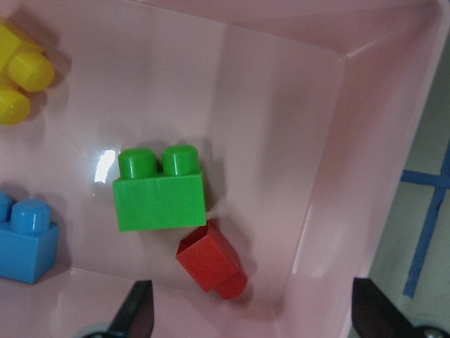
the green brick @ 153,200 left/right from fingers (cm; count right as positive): -6.4
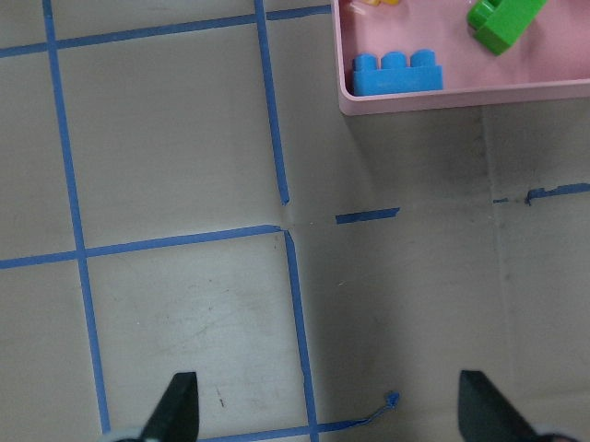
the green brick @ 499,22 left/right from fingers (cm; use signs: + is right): 19.7
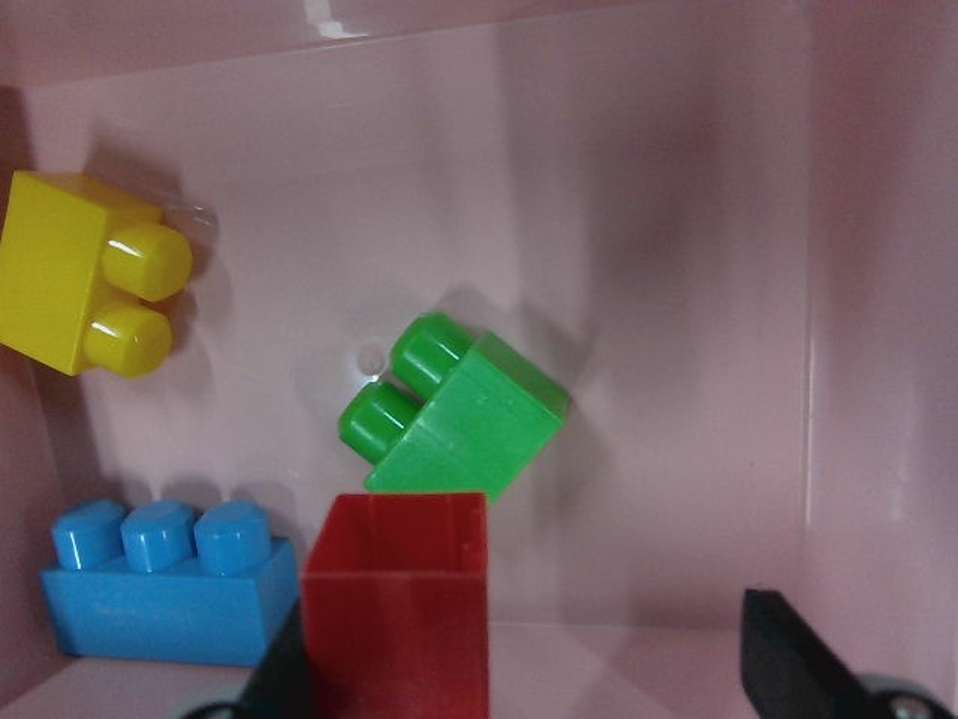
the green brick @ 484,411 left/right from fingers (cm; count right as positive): -1.1
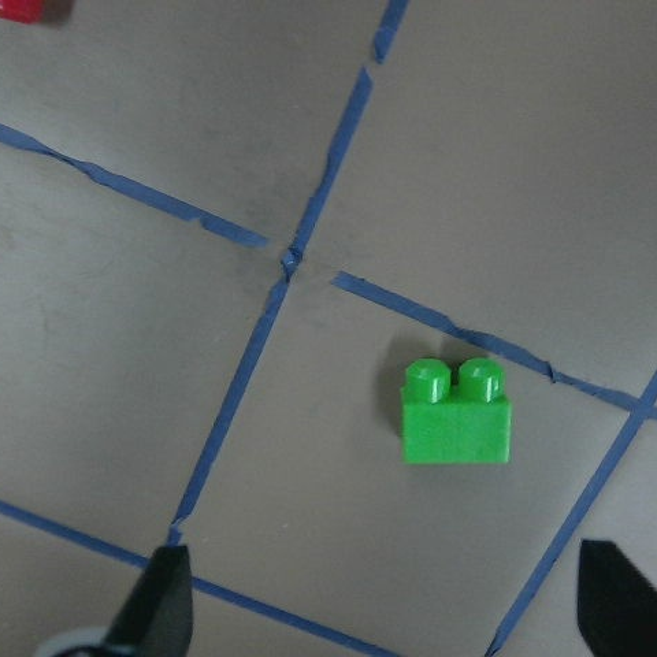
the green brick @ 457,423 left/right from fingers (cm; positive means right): 6.0
